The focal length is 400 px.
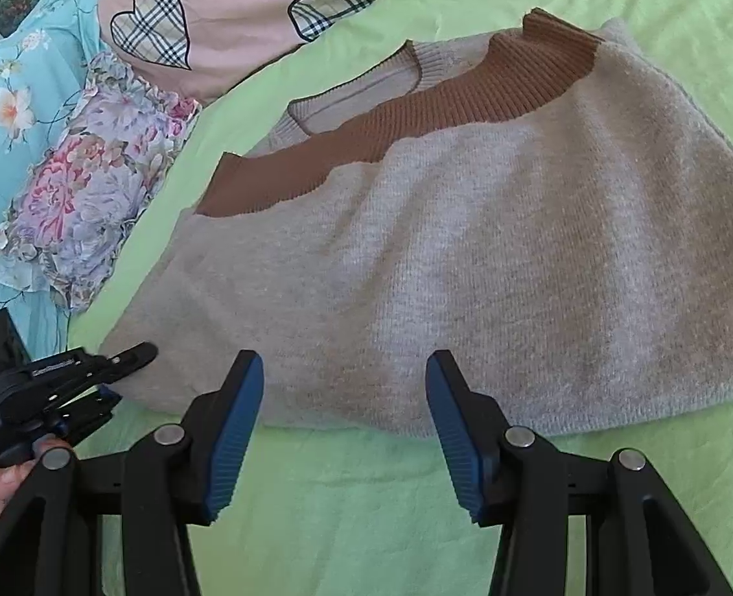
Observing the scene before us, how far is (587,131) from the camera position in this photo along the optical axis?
6.74 inches

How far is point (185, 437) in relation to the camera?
7.8cm

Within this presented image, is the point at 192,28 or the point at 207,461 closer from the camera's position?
the point at 207,461

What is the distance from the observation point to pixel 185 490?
0.068m

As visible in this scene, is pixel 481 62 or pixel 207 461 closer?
pixel 207 461

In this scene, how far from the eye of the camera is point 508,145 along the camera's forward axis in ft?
0.653

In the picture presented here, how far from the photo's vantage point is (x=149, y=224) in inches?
21.20

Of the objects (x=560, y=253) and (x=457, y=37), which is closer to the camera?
(x=560, y=253)

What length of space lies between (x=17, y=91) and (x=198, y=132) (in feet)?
1.270

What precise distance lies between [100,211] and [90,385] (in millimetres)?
430

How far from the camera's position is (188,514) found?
2.59 inches

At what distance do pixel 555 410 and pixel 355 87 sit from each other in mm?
335

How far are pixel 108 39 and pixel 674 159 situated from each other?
849mm

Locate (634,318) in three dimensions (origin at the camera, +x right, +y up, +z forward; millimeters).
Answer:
(100, -10, 125)

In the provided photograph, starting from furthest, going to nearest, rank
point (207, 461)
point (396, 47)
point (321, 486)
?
point (396, 47), point (321, 486), point (207, 461)

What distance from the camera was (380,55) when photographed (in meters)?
0.361

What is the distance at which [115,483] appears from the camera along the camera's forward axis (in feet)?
0.218

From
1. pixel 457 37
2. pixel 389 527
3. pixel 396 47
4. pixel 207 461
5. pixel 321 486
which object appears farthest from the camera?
pixel 396 47

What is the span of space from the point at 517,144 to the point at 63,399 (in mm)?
342

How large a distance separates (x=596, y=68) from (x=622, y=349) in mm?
177

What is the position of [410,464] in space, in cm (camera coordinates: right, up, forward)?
(2.0, -7.4, 16.5)

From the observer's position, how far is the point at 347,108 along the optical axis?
0.344 m

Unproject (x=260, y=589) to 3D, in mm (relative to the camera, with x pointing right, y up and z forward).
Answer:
(-49, -148, 157)
